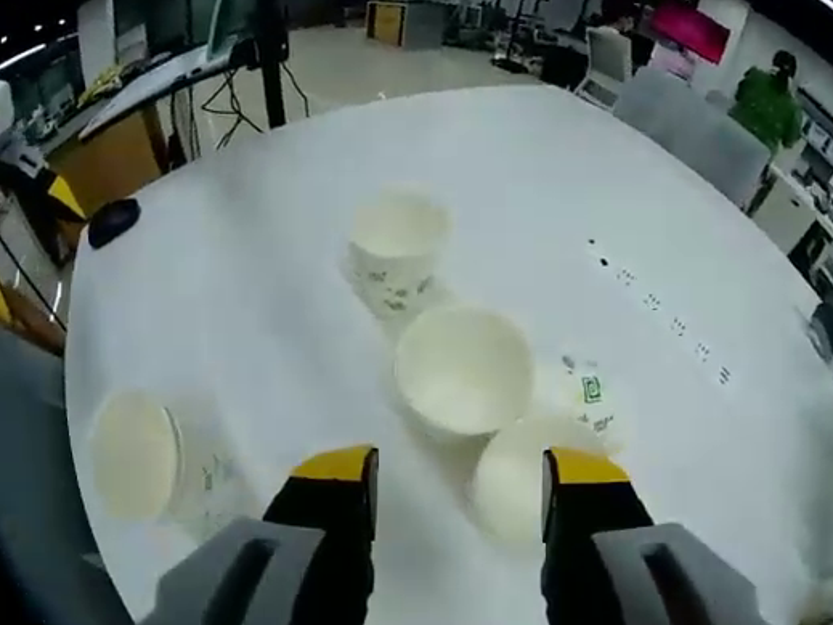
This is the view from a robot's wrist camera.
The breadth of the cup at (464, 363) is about 0.07m.
